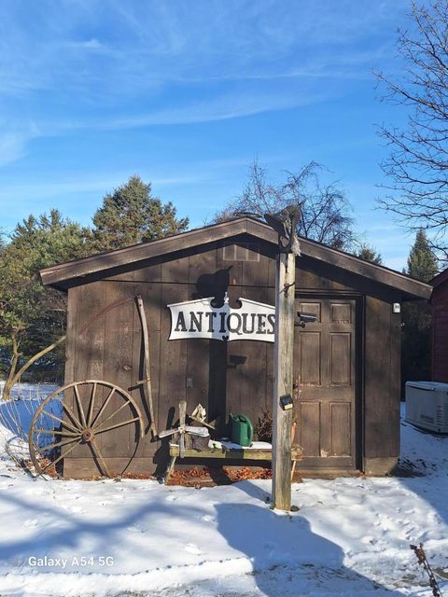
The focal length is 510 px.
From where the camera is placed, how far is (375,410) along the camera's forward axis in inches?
275

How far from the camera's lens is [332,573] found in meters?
4.05

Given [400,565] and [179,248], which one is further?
[179,248]

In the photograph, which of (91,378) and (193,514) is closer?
(193,514)

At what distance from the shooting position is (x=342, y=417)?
702cm

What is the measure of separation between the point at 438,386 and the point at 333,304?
15.0ft

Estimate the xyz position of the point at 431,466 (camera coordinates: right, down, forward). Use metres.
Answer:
(3.07, 2.49, 7.60)

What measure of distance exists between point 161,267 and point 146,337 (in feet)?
3.13

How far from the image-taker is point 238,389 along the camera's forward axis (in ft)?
22.4

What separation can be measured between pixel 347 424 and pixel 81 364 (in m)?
3.65

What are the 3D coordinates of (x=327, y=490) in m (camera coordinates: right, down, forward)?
(1.22, 2.27, 6.09)

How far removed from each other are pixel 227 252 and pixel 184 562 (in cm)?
399

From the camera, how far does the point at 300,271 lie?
6.97 metres

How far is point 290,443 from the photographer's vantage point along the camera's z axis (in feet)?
17.6

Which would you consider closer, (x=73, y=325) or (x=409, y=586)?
(x=409, y=586)

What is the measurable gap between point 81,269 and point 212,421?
2594 millimetres

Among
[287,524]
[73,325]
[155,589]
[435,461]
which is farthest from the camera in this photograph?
[435,461]

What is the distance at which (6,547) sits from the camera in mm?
4141

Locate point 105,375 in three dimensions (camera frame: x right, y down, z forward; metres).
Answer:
(-1.54, 1.00, 6.70)

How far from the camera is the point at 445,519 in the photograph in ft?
17.4

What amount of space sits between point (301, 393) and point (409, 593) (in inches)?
131

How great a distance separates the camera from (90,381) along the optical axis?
6539mm

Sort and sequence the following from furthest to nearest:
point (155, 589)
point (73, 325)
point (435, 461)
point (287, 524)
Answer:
point (435, 461), point (73, 325), point (287, 524), point (155, 589)
